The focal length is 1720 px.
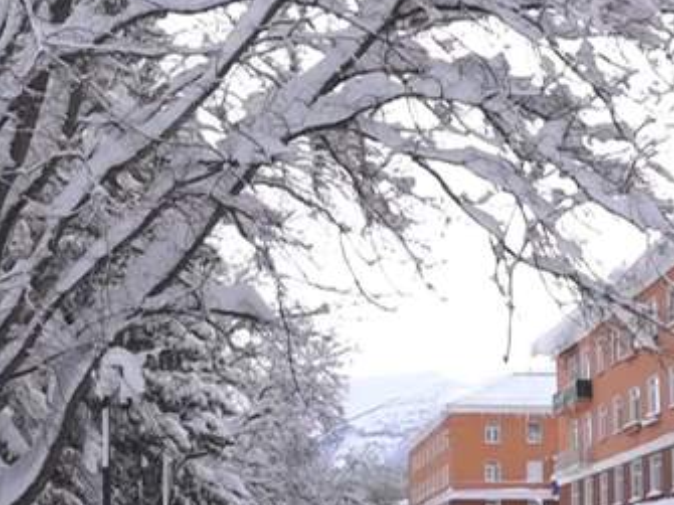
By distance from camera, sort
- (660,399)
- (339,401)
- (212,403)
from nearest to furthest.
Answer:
(212,403) < (339,401) < (660,399)

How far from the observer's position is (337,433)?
36.6 m

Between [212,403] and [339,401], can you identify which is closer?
[212,403]

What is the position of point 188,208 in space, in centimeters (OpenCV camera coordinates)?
(-143, -42, 1648)

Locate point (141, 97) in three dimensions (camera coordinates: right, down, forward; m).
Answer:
(-1.96, -1.55, 17.25)

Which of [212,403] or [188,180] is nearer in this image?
[188,180]

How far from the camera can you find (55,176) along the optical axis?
58.9 feet

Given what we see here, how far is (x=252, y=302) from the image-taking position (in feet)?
56.2

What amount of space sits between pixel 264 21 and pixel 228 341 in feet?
20.4

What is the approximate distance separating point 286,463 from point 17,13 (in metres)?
24.1

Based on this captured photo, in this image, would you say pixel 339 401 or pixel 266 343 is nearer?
pixel 266 343

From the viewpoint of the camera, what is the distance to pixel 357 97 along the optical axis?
587 inches

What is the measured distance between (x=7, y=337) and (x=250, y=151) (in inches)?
156

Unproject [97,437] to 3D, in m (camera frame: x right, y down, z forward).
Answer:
(-3.33, 2.58, 23.96)

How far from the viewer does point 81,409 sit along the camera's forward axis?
23042mm

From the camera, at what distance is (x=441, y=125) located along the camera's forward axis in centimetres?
1487

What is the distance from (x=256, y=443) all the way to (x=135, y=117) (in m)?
22.5

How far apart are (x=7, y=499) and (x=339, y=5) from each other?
236 inches

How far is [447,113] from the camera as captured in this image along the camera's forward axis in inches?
580

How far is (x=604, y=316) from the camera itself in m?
14.6

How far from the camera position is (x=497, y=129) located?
14186mm

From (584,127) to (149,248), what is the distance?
480 centimetres

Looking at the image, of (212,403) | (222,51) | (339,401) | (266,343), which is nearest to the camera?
(222,51)
